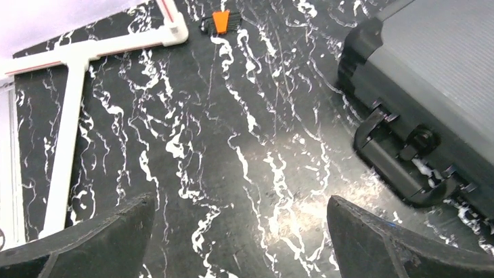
Q1. my fingertips and the black case at (438,62): how far apart? Spell it out.
A1. thirty-three centimetres

